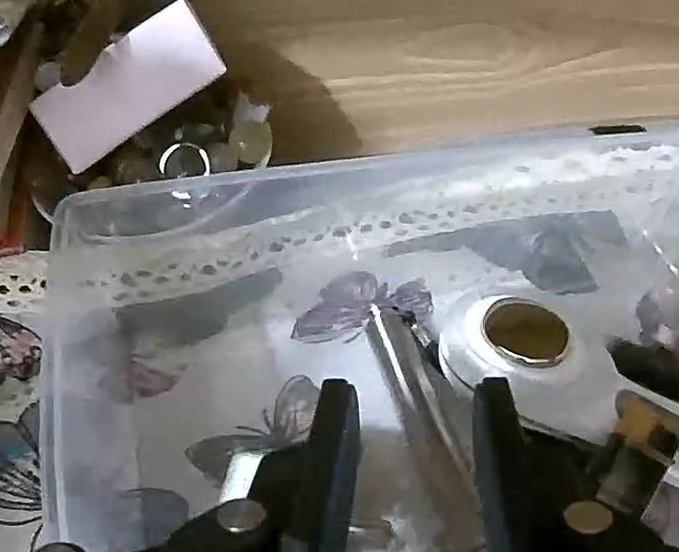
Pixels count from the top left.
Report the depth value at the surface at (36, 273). 21.4 cm.
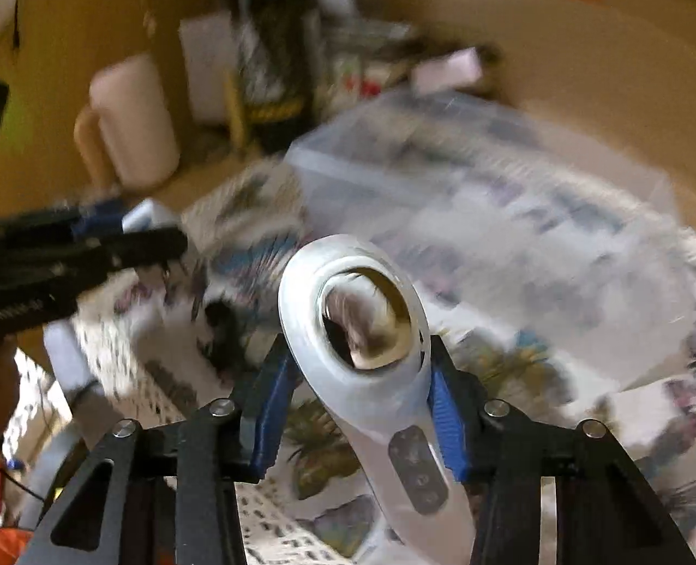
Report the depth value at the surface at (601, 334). 17.7 cm.
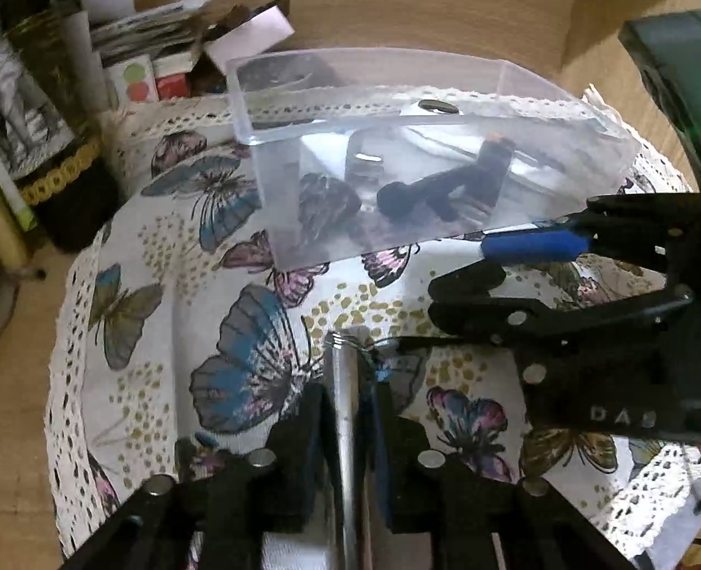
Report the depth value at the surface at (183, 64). 19.4 cm.
